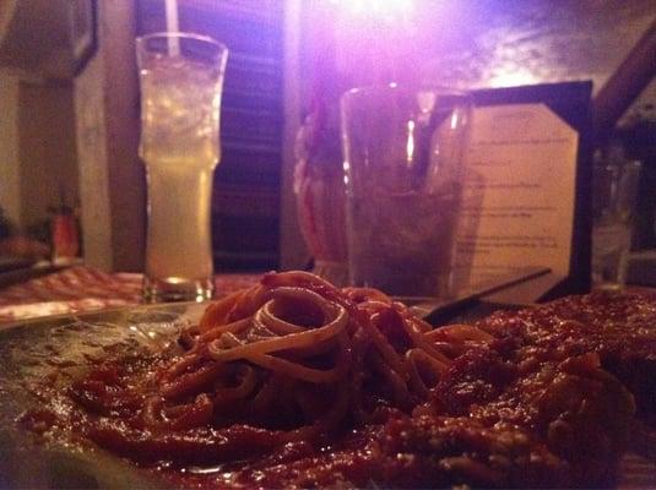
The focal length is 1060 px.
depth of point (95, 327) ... 0.760 meters.
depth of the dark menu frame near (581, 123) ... 1.010 meters.
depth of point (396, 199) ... 0.966 meters.
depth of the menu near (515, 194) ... 1.046 meters.
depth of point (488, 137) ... 1.066 meters.
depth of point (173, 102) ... 1.036 meters.
